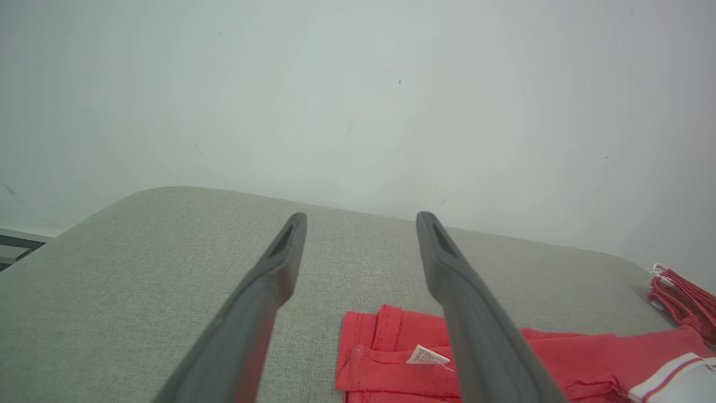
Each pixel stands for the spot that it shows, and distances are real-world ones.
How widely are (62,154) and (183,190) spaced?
1.143 ft

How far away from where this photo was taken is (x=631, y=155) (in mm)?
655

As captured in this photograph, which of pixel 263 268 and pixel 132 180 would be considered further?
pixel 132 180

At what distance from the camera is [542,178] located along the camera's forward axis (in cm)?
66.4

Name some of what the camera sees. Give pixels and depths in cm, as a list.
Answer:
- garment [391,346]: 23.6 cm

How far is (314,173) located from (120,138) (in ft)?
1.329

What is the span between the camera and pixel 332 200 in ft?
2.115

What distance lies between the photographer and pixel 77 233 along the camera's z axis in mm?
316

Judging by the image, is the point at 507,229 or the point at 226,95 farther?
the point at 507,229

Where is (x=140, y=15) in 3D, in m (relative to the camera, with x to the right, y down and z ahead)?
(-0.395, -0.356, 0.463)

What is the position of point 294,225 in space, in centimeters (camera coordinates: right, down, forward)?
(-2.3, 0.4, 9.8)

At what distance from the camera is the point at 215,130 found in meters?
0.557

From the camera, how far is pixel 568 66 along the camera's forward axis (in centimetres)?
55.8

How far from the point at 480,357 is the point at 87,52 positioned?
756 mm

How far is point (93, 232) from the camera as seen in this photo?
31.8 cm

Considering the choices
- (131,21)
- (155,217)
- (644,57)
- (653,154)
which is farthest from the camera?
(653,154)

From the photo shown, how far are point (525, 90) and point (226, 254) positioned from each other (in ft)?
2.141

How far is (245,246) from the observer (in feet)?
1.087
